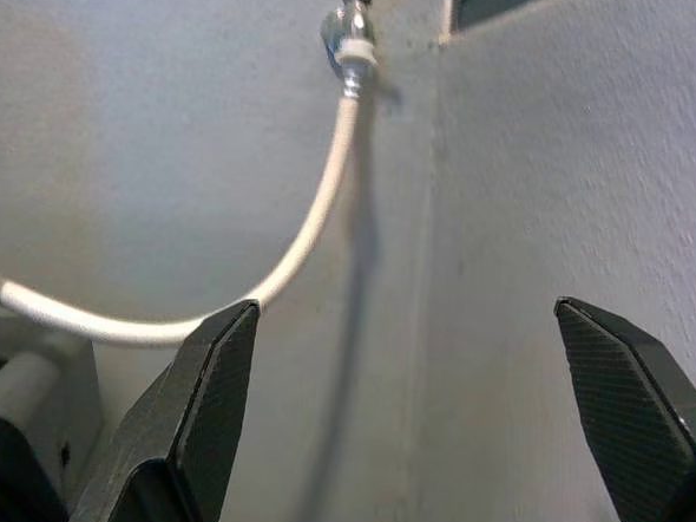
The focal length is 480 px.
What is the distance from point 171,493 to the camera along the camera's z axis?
0.069 meters

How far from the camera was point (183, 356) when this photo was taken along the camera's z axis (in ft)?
0.278

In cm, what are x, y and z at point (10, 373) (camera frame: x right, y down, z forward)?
(-21.1, 7.0, 30.1)

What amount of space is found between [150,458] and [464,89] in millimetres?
478

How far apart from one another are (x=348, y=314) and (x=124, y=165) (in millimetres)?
270

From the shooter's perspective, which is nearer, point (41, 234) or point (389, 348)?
point (41, 234)

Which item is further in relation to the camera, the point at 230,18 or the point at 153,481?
the point at 230,18

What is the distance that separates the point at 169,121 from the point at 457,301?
0.328 m

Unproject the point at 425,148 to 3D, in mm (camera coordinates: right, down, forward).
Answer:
(82, -119, 503)

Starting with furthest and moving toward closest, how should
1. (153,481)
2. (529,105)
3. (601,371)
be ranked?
1. (529,105)
2. (601,371)
3. (153,481)

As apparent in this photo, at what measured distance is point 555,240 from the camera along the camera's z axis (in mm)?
342

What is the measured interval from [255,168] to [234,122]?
1.88 inches

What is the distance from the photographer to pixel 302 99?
463 millimetres

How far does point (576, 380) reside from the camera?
0.104 m

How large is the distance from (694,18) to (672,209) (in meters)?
0.101

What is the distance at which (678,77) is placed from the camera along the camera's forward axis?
255 millimetres

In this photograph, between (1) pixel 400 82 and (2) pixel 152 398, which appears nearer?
(2) pixel 152 398

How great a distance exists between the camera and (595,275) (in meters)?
0.304

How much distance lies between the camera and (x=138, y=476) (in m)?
0.064

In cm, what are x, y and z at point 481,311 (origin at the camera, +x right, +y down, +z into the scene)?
(12.2, 4.6, 43.6)

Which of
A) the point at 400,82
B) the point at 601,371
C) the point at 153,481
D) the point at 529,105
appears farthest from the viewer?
the point at 400,82

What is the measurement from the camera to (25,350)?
1.050 feet

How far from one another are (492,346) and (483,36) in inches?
11.36
